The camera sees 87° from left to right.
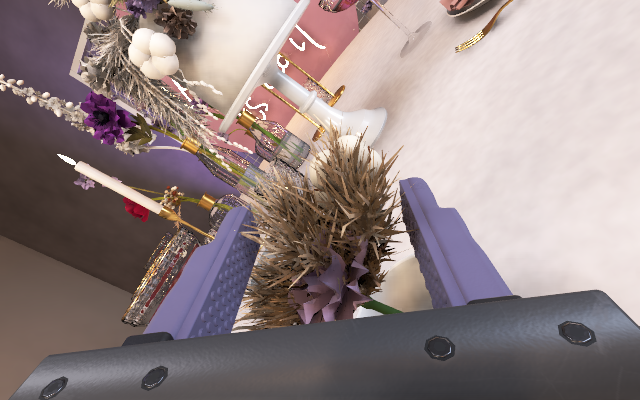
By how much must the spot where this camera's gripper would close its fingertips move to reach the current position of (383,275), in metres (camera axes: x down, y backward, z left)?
(0.029, -0.001, -0.026)

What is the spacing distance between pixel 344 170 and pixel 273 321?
0.235 ft

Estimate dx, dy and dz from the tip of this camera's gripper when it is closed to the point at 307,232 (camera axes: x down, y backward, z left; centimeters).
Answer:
(0.8, 1.4, 0.8)

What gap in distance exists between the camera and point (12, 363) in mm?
2282

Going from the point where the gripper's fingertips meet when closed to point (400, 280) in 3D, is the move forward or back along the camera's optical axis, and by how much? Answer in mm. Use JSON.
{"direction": "forward", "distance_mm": 59}

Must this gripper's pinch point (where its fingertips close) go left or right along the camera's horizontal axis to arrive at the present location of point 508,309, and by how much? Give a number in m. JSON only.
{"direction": "right", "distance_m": 0.030}

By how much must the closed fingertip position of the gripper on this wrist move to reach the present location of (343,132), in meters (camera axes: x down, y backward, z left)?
(-0.113, -0.390, -0.035)

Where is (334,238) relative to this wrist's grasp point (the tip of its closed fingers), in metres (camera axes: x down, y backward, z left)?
(0.010, 0.016, -0.003)

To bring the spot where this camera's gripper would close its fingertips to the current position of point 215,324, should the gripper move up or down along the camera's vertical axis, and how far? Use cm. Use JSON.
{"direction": "down", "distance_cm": 3.2}

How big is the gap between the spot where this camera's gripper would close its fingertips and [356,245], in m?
0.028

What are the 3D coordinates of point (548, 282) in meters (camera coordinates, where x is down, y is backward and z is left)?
(0.046, -0.189, -0.127)

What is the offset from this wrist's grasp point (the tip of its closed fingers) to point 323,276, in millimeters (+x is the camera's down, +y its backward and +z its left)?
(22, 32, 2)

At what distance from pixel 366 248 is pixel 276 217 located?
4.1 cm

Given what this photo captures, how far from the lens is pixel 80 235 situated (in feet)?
8.724

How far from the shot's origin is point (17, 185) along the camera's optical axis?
2405 mm

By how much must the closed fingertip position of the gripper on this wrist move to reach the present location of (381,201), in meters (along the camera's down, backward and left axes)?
(-0.005, 0.039, -0.018)

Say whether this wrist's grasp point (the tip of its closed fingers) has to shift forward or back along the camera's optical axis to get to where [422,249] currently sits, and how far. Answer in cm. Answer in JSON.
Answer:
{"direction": "back", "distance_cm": 4.5}

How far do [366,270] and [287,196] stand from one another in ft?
0.177

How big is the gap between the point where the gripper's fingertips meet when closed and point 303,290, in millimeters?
36

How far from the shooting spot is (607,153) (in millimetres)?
201
